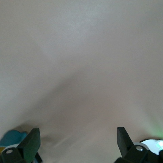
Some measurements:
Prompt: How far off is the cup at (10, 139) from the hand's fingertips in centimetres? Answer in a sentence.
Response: The Euclidean distance from the gripper fingertips to the cup at (10, 139) is 43.8 cm.

